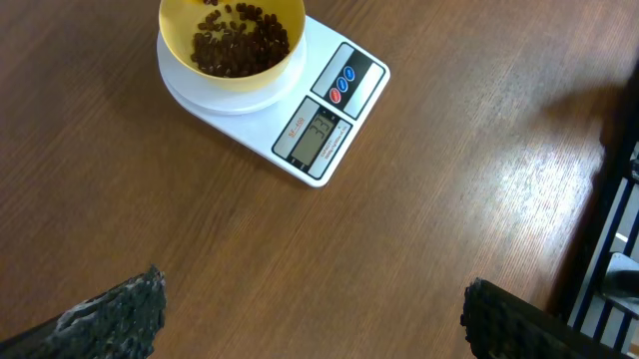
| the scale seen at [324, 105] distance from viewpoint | 32.6 centimeters |
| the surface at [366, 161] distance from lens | 33.8 centimeters |
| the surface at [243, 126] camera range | 31.1 centimeters |
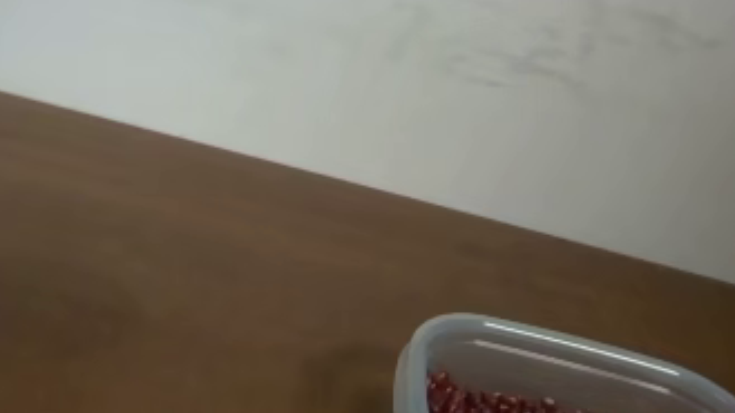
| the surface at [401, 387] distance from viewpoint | 29.2 centimeters |
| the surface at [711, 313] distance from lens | 59.3 centimeters |
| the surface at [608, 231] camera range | 64.4 centimeters |
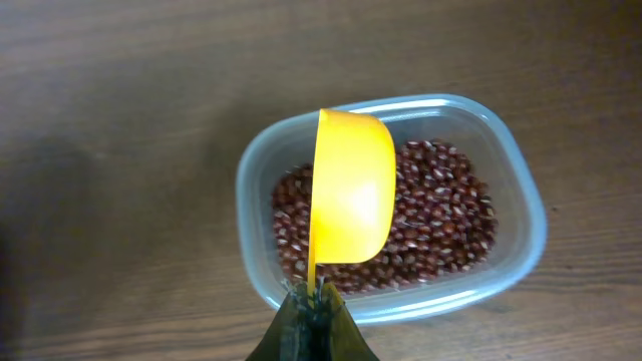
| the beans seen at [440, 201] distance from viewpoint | 20.2 centimeters |
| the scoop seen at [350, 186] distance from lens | 10.8 centimeters |
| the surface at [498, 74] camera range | 29.4 centimeters |
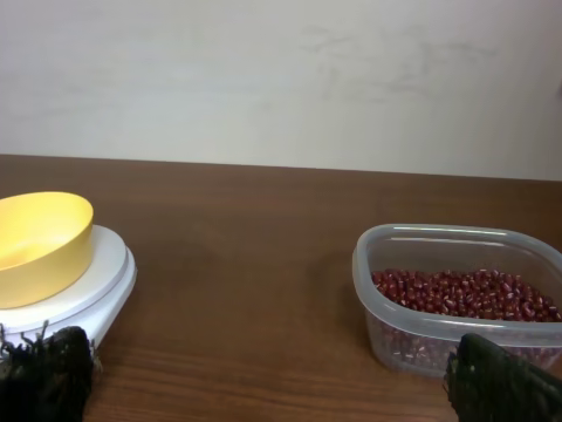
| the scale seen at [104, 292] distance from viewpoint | 31.5 centimeters |
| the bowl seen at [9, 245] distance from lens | 34.2 centimeters |
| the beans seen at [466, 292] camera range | 29.8 centimeters |
